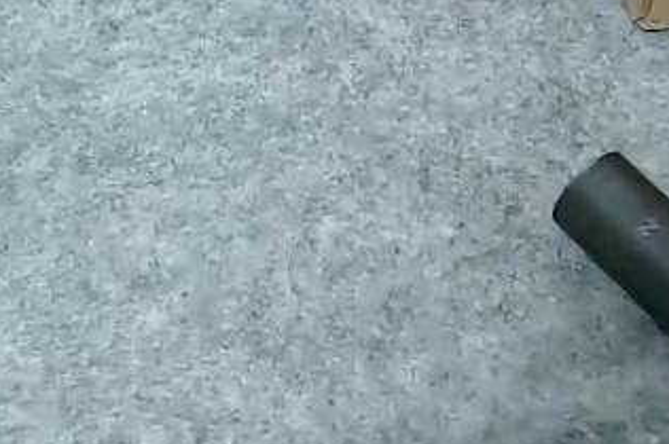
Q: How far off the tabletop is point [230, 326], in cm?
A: 0.0 centimetres.
